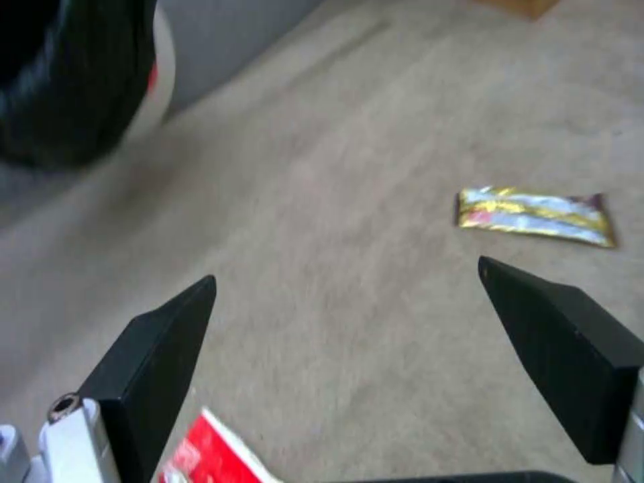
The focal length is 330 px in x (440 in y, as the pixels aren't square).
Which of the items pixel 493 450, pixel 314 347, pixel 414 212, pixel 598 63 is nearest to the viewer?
pixel 493 450

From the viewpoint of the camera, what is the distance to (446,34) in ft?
2.66

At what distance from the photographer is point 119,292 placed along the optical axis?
0.49m

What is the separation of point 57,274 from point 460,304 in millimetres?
607

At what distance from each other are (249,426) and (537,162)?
1.746ft

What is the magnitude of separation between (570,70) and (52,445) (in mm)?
882

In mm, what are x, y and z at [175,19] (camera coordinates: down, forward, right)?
(-338, 677, -300)

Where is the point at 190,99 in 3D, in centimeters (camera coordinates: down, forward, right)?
(-24.0, 76.3, -30.3)

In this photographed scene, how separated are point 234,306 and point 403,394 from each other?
0.24 metres

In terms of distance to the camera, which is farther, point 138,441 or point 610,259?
point 610,259

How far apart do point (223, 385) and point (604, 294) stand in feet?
1.56

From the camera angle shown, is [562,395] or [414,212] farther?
[414,212]

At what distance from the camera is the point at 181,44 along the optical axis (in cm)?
70.3

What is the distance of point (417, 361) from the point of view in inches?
15.20

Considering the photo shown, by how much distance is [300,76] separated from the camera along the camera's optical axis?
781 millimetres

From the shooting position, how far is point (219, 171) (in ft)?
2.03

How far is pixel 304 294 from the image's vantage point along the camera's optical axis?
453mm

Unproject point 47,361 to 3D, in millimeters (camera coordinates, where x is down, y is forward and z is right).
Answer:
(124, 439, -366)

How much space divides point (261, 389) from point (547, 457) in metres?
0.30

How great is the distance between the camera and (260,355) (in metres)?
0.41

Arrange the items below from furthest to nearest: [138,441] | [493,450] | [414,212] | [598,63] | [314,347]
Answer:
[598,63] > [414,212] > [314,347] > [493,450] > [138,441]

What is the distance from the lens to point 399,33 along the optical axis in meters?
0.84

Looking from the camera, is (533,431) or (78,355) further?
(78,355)
